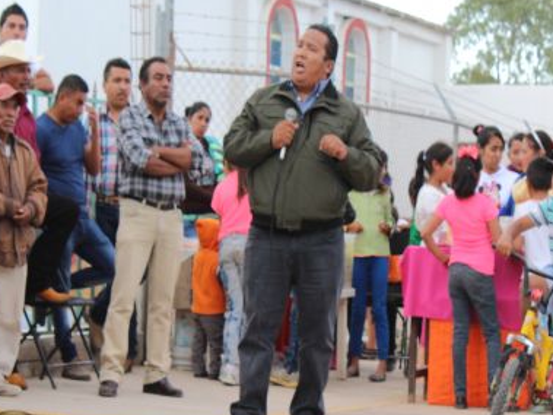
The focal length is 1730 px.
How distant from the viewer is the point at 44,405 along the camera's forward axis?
11.1 meters

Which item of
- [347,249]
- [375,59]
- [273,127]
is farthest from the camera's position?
[375,59]

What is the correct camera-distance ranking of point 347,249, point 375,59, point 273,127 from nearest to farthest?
point 273,127
point 347,249
point 375,59

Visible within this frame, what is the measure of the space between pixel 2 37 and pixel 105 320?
7.43ft

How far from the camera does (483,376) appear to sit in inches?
525

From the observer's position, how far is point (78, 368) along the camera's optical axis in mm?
12994

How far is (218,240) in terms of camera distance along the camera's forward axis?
13899 millimetres

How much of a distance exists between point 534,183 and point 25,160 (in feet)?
13.9

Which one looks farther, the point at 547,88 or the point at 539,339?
the point at 547,88

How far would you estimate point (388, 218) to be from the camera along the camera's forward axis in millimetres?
15085

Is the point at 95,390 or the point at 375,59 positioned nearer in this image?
the point at 95,390

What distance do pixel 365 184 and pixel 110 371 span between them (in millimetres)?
3102

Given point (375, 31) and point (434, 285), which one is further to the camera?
point (375, 31)

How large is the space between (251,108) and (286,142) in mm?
497

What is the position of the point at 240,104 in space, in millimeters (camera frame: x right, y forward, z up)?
(-737, 34949, 2078)

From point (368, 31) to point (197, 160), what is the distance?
31.9 meters

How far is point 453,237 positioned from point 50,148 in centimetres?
315

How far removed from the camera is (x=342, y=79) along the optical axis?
40.1 metres

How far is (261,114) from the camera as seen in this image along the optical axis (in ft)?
32.4

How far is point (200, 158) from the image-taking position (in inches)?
481

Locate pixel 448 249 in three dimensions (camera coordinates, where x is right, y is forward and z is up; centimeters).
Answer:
(136, 1364, -33)

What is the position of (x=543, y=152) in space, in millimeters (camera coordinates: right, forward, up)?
(2333, 15148, 478)

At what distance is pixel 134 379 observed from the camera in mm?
13249
